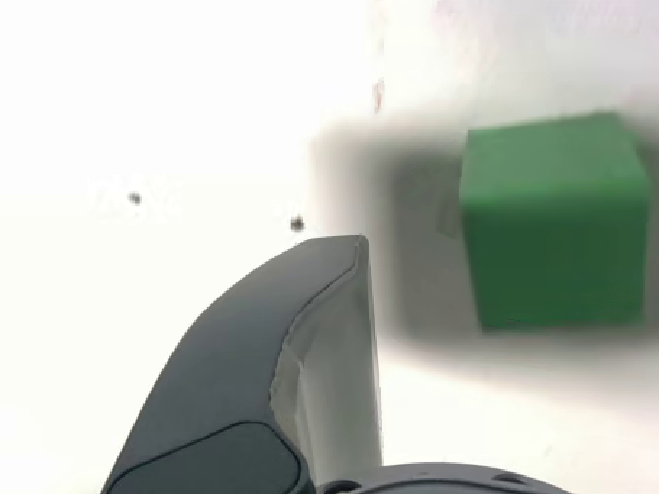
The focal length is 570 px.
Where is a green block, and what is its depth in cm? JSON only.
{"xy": [555, 191], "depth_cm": 12.3}
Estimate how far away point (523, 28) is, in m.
0.139
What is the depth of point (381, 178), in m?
0.172
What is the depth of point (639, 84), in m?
0.141
